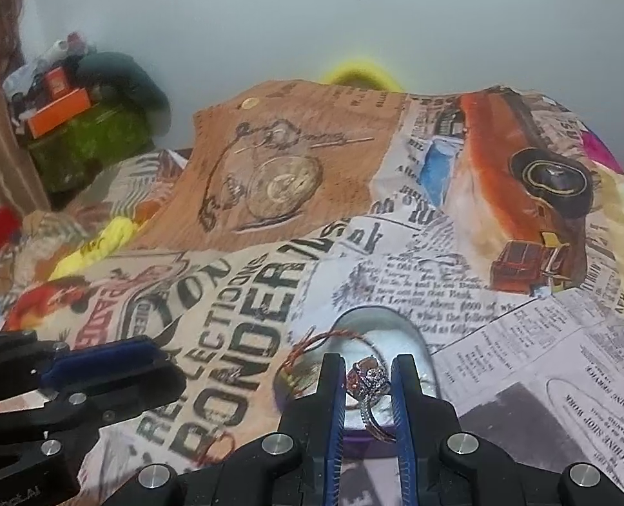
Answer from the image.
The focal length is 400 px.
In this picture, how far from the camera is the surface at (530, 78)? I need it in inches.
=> 44.1 in
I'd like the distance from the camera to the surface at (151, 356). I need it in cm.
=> 17.0 cm
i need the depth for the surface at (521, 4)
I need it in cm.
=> 97.1 cm
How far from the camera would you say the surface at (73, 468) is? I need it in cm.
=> 8.9 cm
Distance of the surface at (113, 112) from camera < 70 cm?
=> nope
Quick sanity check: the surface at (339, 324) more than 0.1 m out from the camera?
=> yep
